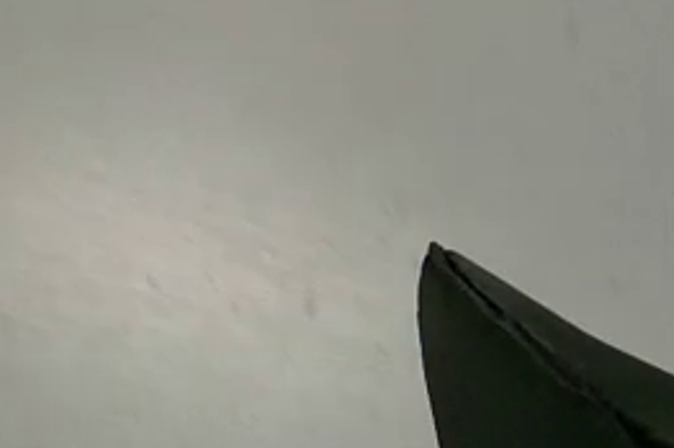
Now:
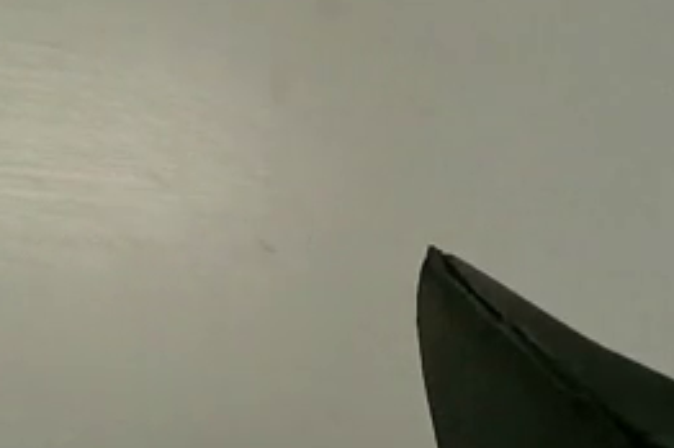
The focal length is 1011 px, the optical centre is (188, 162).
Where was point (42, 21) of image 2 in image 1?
[554, 141]
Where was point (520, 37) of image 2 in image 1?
out of view
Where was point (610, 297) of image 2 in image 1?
out of view
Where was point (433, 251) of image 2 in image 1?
on the gripper
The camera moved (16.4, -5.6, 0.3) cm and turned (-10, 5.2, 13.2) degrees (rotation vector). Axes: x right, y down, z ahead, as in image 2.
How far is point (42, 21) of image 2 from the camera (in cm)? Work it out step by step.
Match in image 1: (554, 141)
Lens distortion: small
Without the rotation = (554, 141) rotated by (10, -5.2, -13.2) degrees = (427, -107)
Disparity in x = 427 - 42 = 385 px
Pixels from centre = 427 - 188 = 239 px
Depth = (focal length · move right - pixels from centre · move ahead) / disparity = (1011 · 16.4 - 239 · 0.3) / 385 = (16580.4 - 71.7) / 385 = 16508.7 / 385 = 42.9 cm
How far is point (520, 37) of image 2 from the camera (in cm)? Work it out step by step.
Match in image 1: out of view, so can't triangulate
Depth ≈ 43.4 cm
